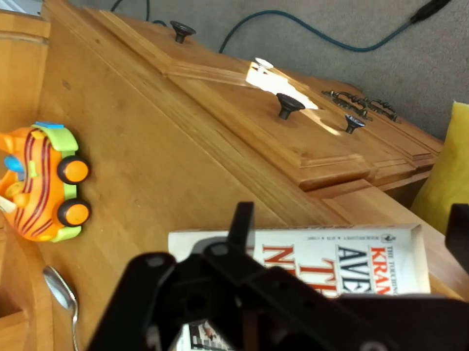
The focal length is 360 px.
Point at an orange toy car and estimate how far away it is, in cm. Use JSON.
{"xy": [40, 182], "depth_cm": 34.3}
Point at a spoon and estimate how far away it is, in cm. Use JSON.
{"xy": [62, 292], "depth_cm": 40.4}
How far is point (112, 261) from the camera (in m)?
0.355
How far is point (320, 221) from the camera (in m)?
0.215
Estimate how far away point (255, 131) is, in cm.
29.7
